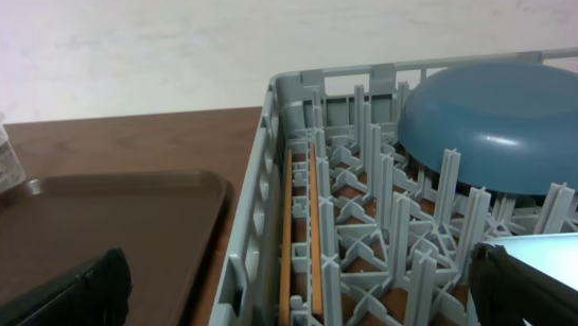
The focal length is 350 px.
Measured left/right from the fingertips, the upturned blue bowl at column 511, row 125 sits 181 mm to the right.
Looking down the gripper's axis, the fingertips are behind the upturned blue bowl at column 511, row 125 by 195 mm.
